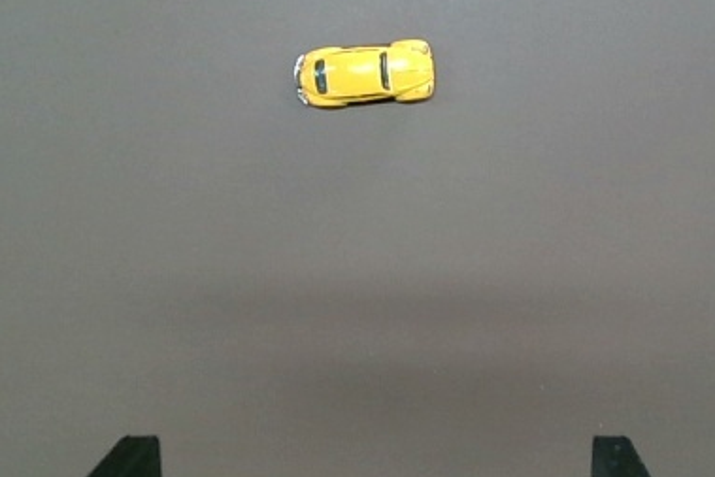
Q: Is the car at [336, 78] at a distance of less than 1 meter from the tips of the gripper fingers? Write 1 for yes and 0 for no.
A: 1
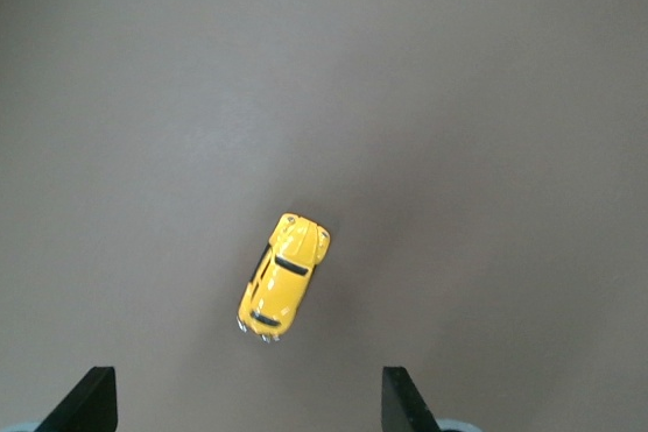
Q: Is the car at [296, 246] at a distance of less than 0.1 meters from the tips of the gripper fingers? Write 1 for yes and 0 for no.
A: 0
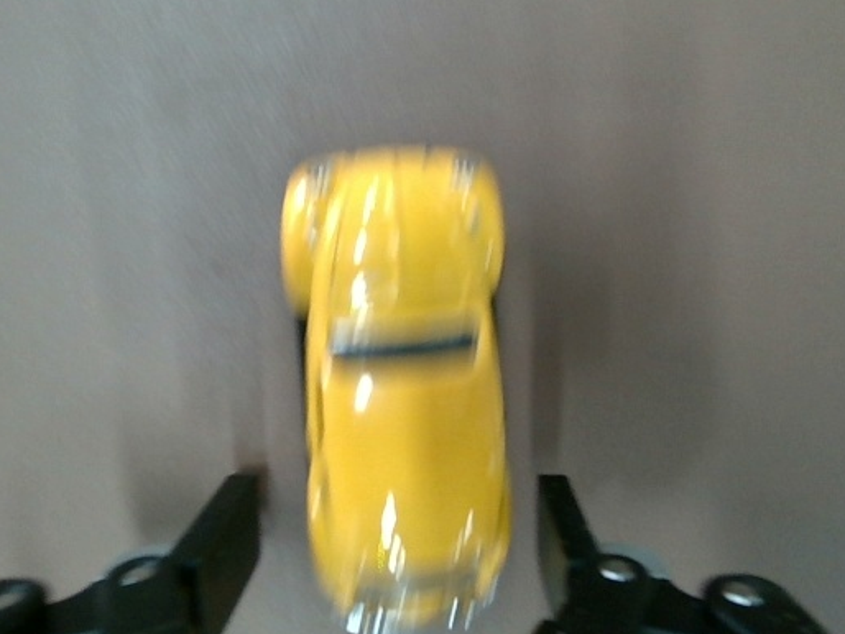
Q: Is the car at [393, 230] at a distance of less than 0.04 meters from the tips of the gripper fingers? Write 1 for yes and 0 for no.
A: 0
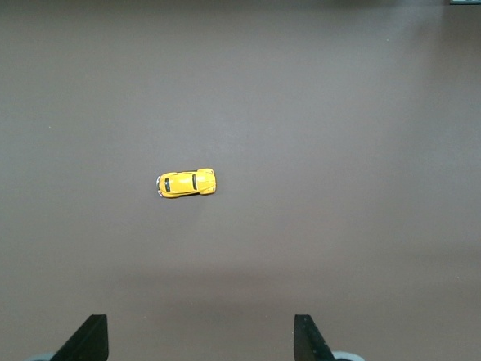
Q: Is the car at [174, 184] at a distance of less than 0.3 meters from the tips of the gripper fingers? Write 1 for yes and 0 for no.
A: 0
